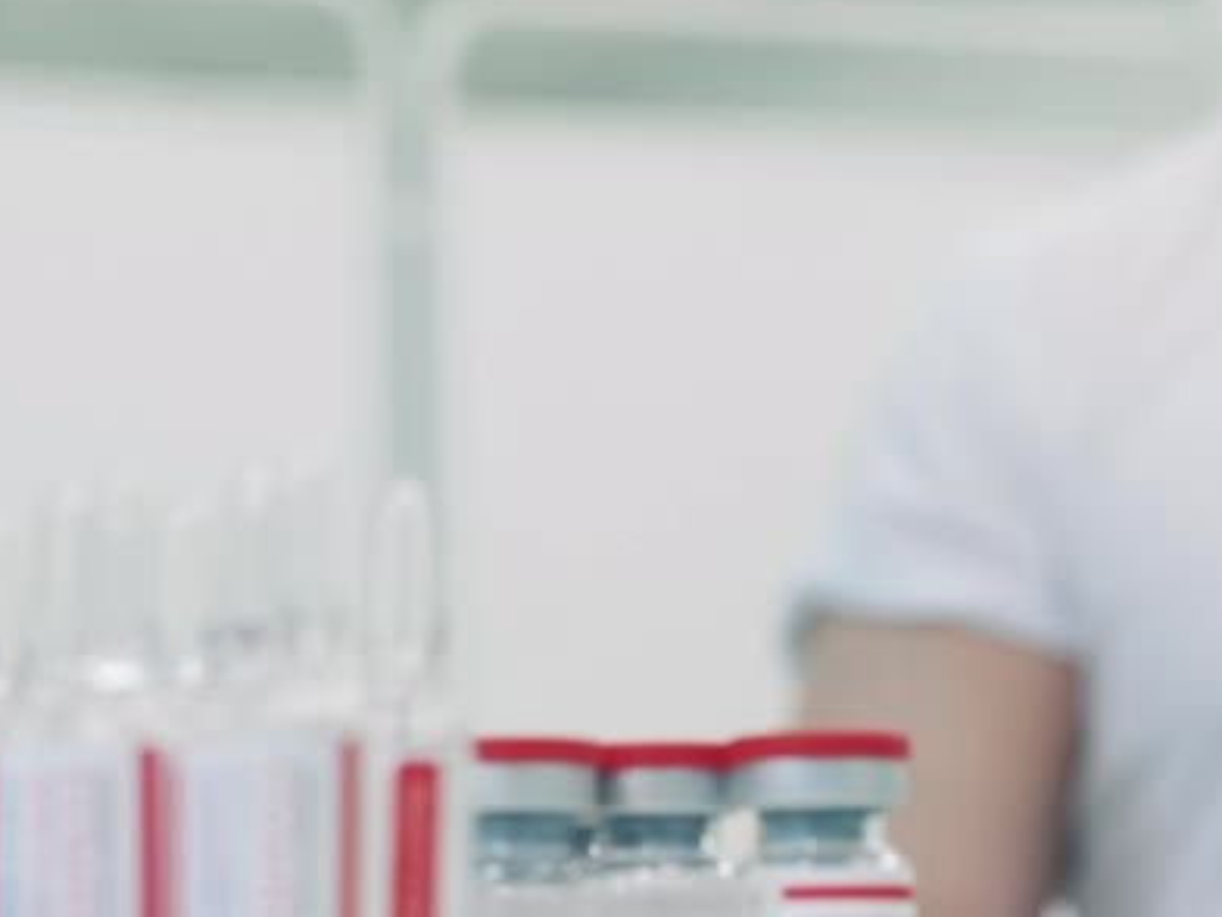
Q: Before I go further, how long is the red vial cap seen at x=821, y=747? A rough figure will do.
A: approximately 2 cm
